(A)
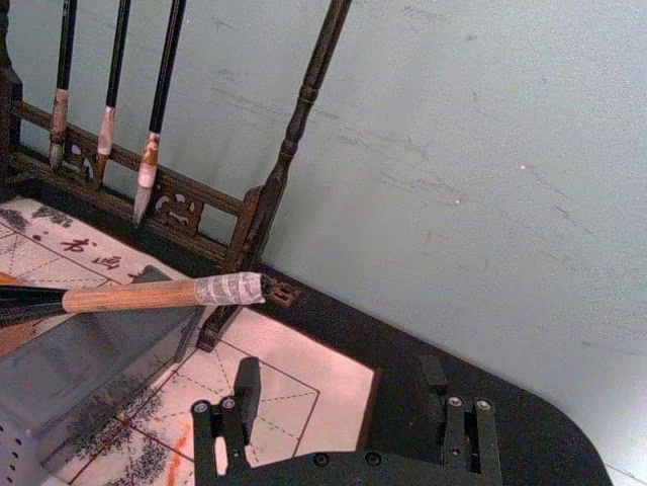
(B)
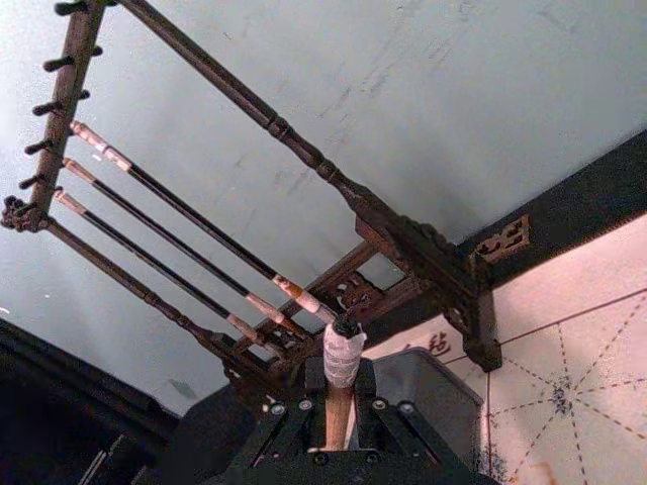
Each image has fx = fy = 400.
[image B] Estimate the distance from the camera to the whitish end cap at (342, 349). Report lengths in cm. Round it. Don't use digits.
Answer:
Fourteen centimetres
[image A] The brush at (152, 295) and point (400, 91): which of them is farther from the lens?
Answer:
Point (400, 91)
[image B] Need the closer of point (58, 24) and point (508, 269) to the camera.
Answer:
Point (508, 269)
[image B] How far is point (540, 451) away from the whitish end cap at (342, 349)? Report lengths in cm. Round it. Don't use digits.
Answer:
Fourteen centimetres
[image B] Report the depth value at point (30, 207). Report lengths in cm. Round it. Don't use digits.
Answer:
Thirty-seven centimetres
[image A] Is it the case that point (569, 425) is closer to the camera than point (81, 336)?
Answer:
No
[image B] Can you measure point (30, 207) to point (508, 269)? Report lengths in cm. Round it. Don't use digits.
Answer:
Forty-two centimetres
